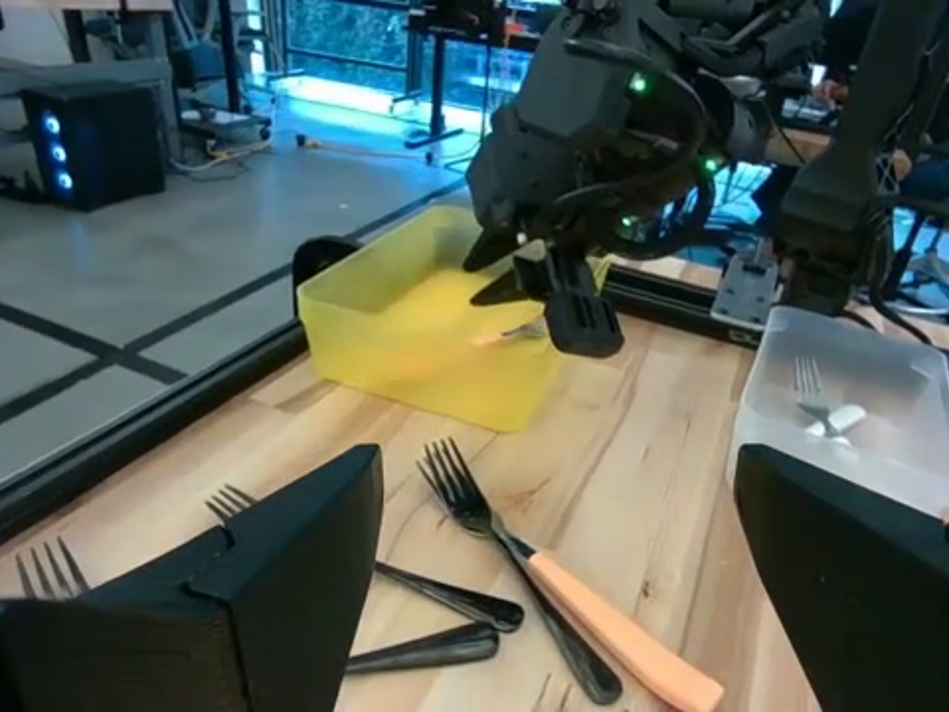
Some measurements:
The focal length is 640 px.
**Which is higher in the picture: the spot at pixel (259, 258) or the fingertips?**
The spot at pixel (259, 258)

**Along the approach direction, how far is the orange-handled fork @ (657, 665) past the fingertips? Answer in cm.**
13 cm

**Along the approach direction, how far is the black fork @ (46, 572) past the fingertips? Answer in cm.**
16 cm

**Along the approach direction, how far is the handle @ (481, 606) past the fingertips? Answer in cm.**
16 cm

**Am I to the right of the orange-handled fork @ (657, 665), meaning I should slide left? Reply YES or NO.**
NO

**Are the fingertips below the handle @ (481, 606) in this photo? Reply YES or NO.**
NO

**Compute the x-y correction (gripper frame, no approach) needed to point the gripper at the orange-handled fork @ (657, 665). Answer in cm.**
6 cm to the right; 17 cm down

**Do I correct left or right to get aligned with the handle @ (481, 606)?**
Left

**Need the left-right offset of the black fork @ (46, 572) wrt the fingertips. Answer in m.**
0.23 m to the left

